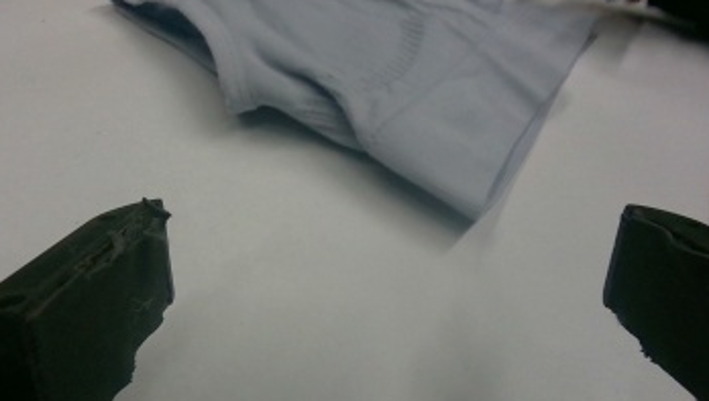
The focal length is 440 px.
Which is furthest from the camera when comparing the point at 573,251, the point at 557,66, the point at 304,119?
the point at 557,66

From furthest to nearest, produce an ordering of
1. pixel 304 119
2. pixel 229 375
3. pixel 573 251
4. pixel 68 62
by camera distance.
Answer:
pixel 68 62 → pixel 304 119 → pixel 573 251 → pixel 229 375

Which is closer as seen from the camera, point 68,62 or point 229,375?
point 229,375

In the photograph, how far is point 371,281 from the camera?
0.578 feet

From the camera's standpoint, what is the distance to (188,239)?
0.183 m

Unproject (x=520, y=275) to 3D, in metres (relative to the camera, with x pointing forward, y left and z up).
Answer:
(0.185, -0.069, -0.031)

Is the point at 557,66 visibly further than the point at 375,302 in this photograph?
Yes

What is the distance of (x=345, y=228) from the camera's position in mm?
195

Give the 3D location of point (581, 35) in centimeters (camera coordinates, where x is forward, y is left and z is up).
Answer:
(36.7, -18.8, 13.6)

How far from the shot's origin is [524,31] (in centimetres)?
35.5

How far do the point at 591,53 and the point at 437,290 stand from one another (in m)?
0.279

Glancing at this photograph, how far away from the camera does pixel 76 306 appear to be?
0.200 feet

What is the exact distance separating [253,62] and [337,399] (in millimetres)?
163

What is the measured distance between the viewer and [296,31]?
10.00 inches

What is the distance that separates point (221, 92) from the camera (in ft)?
0.872

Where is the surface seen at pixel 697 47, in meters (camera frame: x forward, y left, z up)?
(0.378, -0.292, 0.130)

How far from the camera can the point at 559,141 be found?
0.851 feet

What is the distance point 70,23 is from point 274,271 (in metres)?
0.274

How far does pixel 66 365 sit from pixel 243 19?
0.224 meters

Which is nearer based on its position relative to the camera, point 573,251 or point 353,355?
point 353,355

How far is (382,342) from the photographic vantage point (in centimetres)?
15.7

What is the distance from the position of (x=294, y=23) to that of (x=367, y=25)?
45 millimetres

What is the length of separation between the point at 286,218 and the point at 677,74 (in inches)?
12.87
